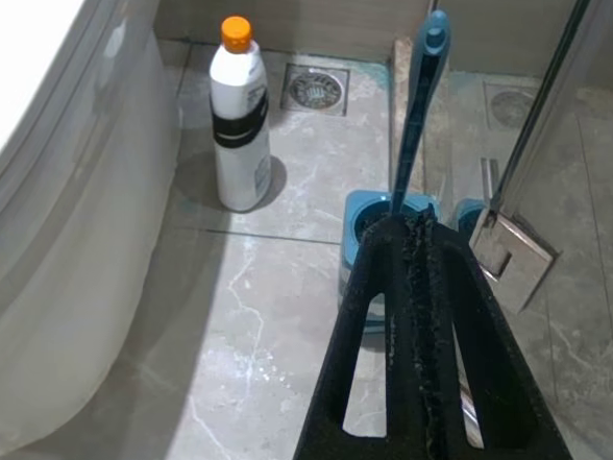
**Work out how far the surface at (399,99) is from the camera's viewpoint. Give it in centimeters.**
Approximately 101.6 cm.

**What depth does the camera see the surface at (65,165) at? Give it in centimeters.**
Approximately 49.8 cm.

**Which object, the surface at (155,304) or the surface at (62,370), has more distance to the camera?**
The surface at (155,304).

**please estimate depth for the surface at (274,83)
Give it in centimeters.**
Approximately 106.5 cm.

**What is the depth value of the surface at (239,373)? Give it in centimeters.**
Approximately 80.3 cm.

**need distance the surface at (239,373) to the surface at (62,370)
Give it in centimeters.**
Approximately 20.5 cm.

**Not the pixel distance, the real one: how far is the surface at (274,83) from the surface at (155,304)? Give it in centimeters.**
Approximately 41.3 cm.

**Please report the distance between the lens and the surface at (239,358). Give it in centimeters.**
Approximately 81.4 cm.

